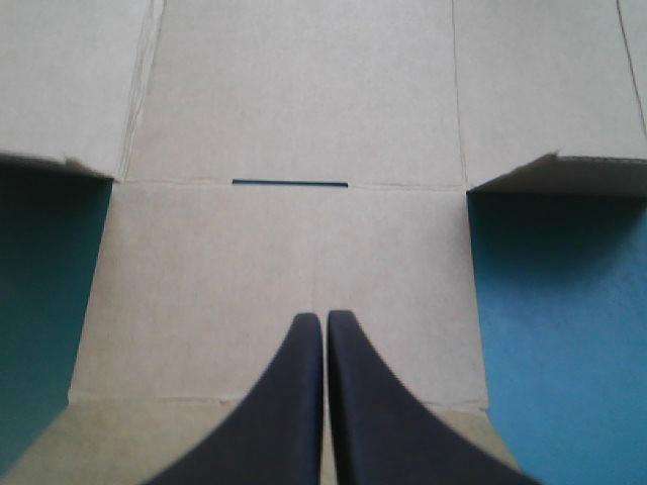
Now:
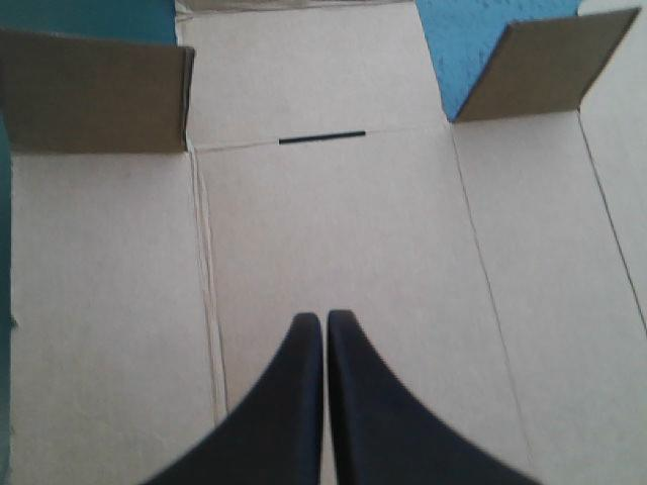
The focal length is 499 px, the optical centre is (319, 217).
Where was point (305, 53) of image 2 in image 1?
out of view
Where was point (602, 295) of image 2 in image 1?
[582, 15]
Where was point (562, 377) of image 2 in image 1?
[546, 90]
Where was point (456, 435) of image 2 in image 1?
on the gripper
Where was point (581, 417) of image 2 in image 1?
[573, 126]
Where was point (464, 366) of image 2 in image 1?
[433, 88]
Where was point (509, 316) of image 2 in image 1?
[479, 40]
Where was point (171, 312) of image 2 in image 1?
[104, 58]
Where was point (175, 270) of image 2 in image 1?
[107, 22]
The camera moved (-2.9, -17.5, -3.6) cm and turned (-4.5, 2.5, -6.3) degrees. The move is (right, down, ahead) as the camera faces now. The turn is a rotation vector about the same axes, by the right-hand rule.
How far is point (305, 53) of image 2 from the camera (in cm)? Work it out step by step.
Same point in image 1: out of view, so can't triangulate
Depth ≈ 35.9 cm
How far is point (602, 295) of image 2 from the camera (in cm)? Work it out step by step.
Same point in image 1: (582, 15)
Lens distortion: small
With the camera's turn undone = (582, 15) rotated by (4.5, -2.5, 6.3) degrees = (586, 3)
Parallax in y = 3 − 295 = -292 px
Pixels from centre = 3 − 217 = -214 px
Depth = (focal length × move down − pixels from centre × move ahead) ÷ parallax = (499 × (-17.5) − (-214) × (-3.6)) ÷ (-292) = (-8732.5 − 770.4) ÷ (-292) = -9502.9 ÷ (-292) = 32.5 cm
